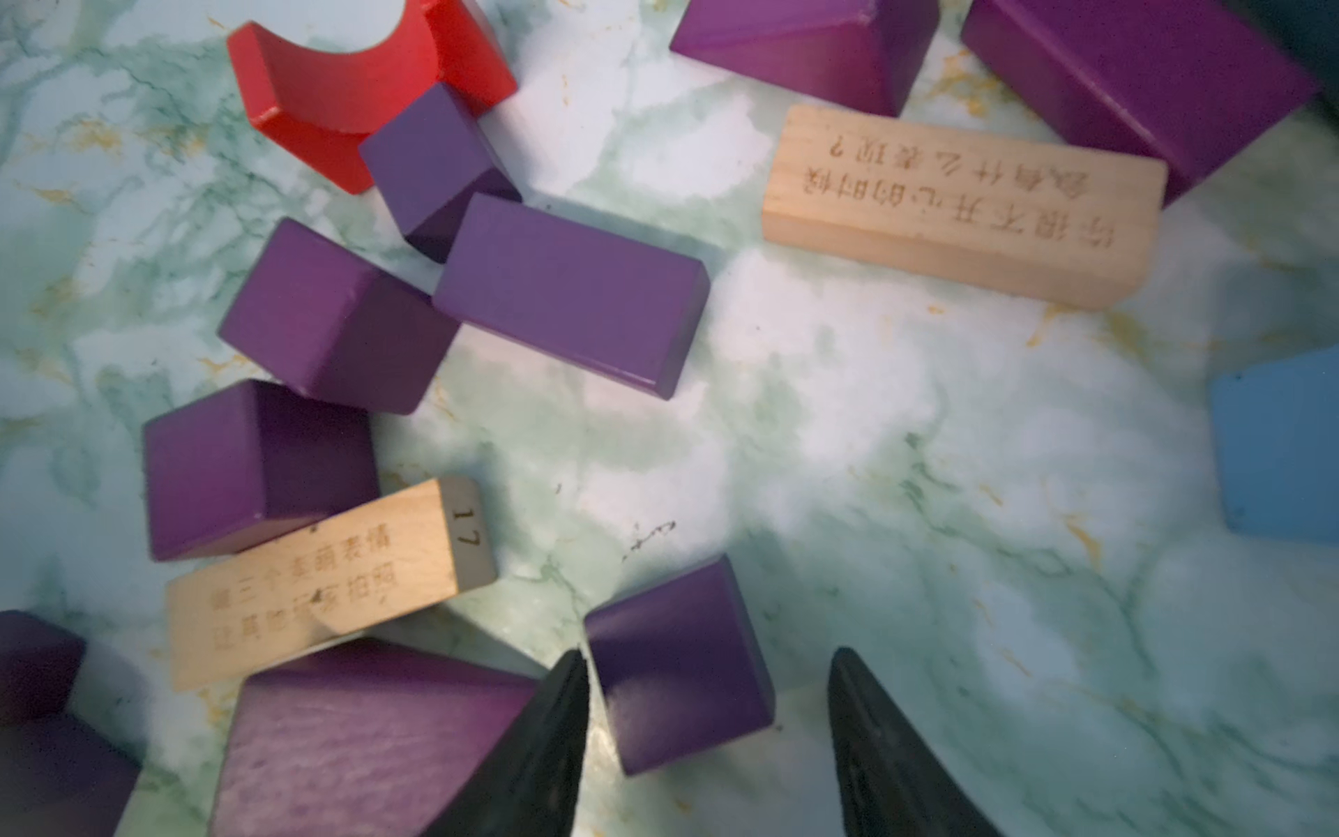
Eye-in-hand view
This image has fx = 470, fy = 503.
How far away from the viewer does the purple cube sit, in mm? That's 94 millimetres.
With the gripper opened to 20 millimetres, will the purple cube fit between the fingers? no
